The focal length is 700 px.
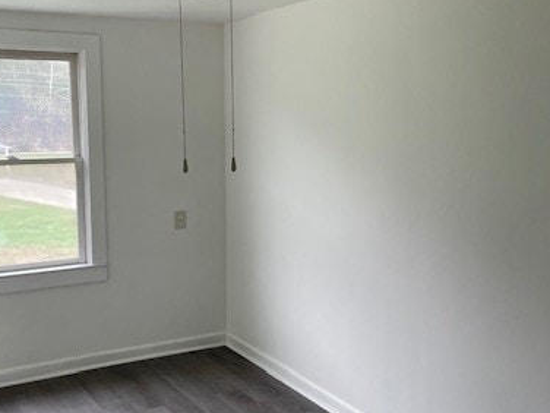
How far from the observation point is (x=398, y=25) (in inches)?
126

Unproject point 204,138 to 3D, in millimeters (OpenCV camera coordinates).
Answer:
(-489, -472, 4882)

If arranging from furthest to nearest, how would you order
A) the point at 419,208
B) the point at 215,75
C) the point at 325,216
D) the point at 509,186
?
1. the point at 215,75
2. the point at 325,216
3. the point at 419,208
4. the point at 509,186

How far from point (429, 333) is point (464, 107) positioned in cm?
104

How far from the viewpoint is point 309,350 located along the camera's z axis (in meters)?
4.13

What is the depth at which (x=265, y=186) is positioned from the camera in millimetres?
4479

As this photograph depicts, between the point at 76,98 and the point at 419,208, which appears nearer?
the point at 419,208

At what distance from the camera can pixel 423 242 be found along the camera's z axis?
3.17m

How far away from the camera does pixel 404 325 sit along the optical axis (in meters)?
3.33

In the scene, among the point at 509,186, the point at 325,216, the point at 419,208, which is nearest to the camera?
the point at 509,186

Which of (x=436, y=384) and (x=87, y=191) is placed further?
(x=87, y=191)

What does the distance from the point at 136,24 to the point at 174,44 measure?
281mm

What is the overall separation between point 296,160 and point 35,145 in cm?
166

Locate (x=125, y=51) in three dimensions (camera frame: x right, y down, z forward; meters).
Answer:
(-0.96, -1.00, 4.56)

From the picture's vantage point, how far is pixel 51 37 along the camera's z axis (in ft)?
14.3

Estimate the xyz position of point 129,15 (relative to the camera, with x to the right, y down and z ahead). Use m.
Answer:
(-0.91, -1.20, 4.43)

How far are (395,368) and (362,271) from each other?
52cm

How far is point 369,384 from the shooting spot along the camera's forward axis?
3.63 metres

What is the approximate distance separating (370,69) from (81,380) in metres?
2.66

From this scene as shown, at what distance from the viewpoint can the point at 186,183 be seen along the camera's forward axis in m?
4.86

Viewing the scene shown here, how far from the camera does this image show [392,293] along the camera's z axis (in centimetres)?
339

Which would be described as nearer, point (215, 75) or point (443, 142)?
point (443, 142)

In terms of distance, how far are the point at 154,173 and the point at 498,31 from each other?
8.85 feet
